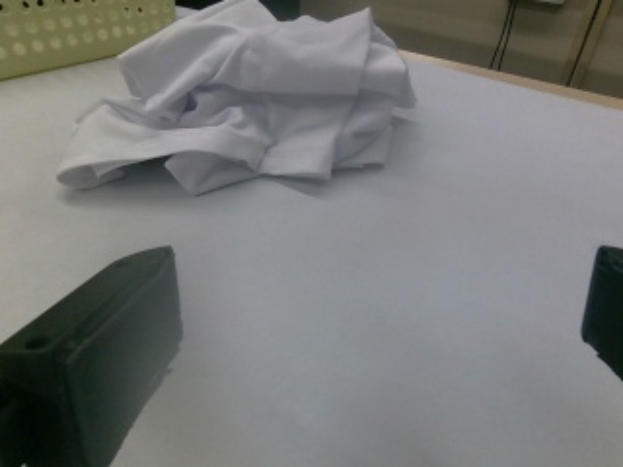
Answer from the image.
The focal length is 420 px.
Q: Relative to the camera, is the cloth at pixel x=252, y=92 farther off than the spot at x=102, y=421?
A: yes
Q: Which is the more distant of the spot at x=329, y=240 and the spot at x=20, y=32?
A: The spot at x=20, y=32 is more distant.
Q: For this image, determine the depth of the spot at x=450, y=248.
A: It's about 8.0 inches away.
Q: In this picture, how far from the camera is the spot at x=499, y=164?
A: About 10.6 inches from the camera.
Q: Work out how far the spot at x=14, y=125 is from the camera's viewpoint.
A: Looks like 12.2 inches.
Q: Estimate the distance between the camera and the spot at x=111, y=251.
A: That's 8.0 inches.
